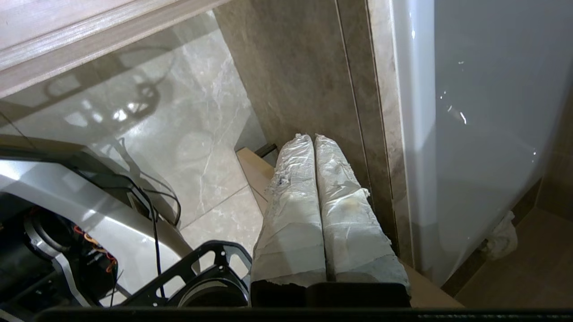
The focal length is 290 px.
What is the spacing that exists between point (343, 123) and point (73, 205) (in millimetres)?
547

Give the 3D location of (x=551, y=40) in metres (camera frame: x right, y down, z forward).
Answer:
(0.619, -0.285, 0.662)

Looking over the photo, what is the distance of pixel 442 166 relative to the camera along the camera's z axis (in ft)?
1.841

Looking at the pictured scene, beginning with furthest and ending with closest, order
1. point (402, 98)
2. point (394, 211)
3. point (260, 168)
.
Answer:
point (260, 168), point (394, 211), point (402, 98)

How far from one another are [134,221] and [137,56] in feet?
1.350

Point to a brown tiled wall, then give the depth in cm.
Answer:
[296,67], 58.6 cm

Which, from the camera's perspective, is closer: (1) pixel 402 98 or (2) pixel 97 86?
(1) pixel 402 98

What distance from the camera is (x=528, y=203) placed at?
1.141m

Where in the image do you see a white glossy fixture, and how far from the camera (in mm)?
(469, 111), 548 mm

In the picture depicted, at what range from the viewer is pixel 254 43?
0.683m

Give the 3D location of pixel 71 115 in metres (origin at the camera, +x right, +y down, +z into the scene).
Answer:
(-0.529, -0.113, 0.688)

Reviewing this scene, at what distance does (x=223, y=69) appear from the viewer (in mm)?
850

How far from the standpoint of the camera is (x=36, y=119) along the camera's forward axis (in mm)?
655

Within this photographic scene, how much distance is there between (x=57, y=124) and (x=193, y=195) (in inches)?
16.02

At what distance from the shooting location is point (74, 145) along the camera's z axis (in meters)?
0.717

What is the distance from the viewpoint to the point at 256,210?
1.087 m

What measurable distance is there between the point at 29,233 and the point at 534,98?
1197mm

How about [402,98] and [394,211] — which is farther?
[394,211]

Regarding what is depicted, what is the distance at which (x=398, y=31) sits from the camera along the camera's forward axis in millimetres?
382
